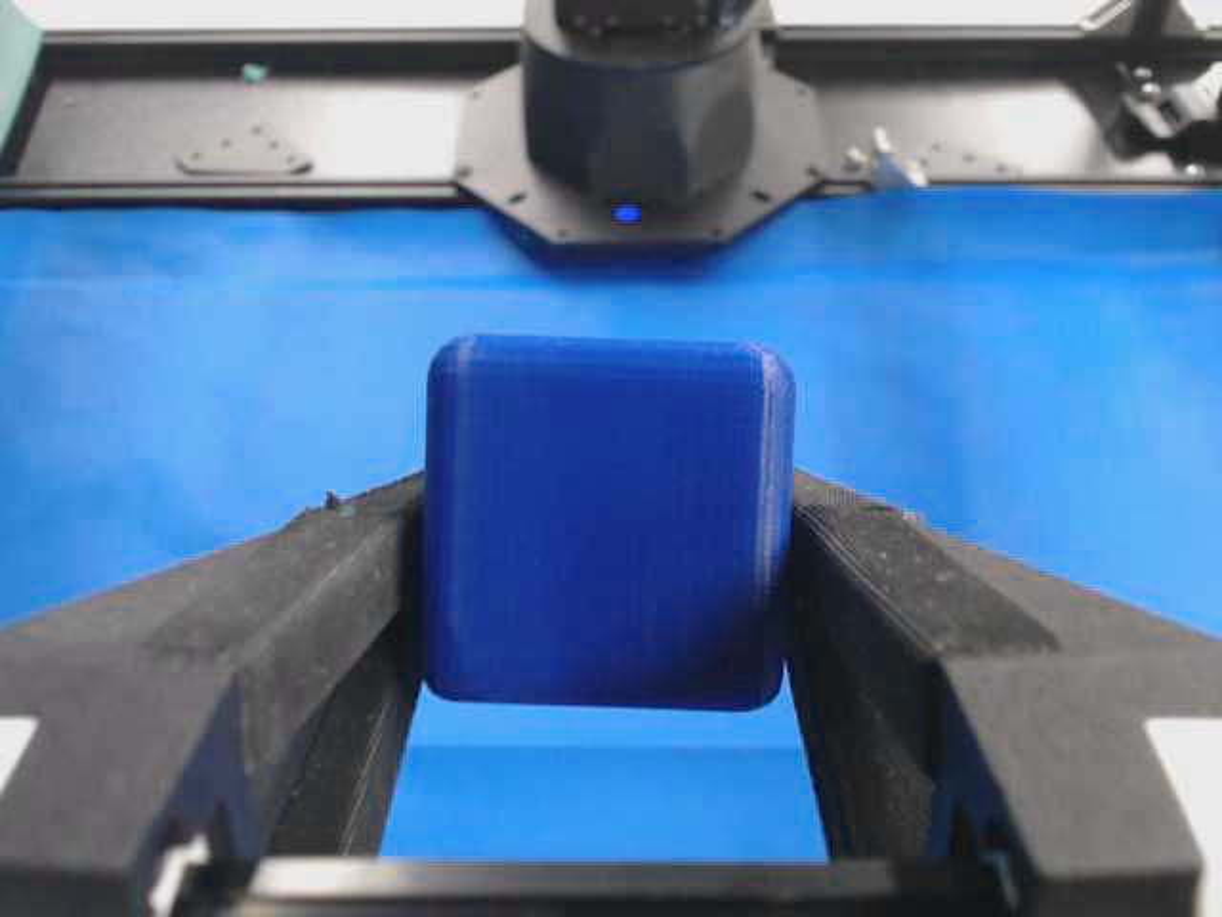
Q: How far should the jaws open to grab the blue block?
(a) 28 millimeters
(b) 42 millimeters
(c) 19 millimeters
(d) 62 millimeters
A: b
